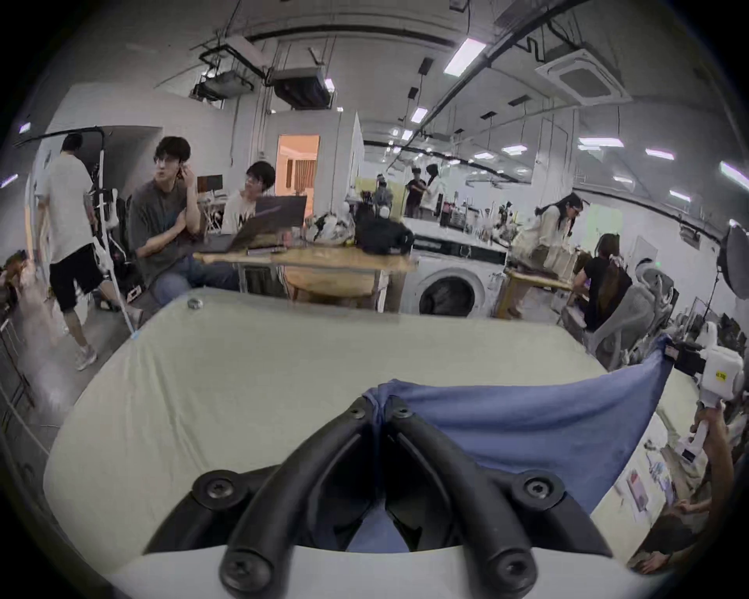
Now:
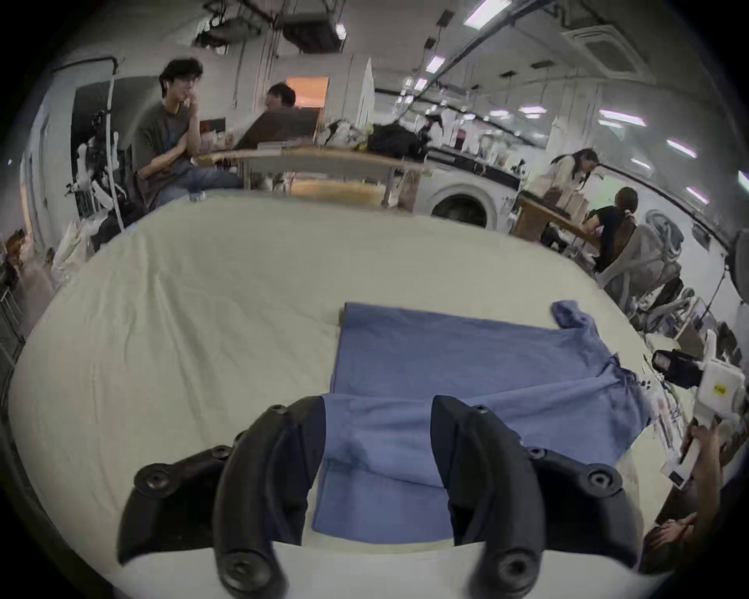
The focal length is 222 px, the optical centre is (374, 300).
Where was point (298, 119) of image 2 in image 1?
[287, 209]
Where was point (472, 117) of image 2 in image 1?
[457, 162]
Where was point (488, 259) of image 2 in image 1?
[470, 369]
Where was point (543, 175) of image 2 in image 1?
[529, 229]
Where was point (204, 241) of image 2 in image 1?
[211, 378]
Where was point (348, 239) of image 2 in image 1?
[339, 375]
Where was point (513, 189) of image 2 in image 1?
[499, 264]
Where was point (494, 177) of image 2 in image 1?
[480, 256]
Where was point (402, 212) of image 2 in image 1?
[390, 316]
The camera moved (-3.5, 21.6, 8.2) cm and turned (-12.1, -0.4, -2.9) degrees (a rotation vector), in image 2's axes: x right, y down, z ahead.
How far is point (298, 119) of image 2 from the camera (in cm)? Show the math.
Same point in image 1: (287, 209)
Lens distortion: too large to triangulate
Depth by eye ≈ 85.8 cm
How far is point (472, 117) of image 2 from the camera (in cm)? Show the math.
Same point in image 1: (457, 162)
Lens distortion: too large to triangulate
Depth by eye ≈ 501.0 cm
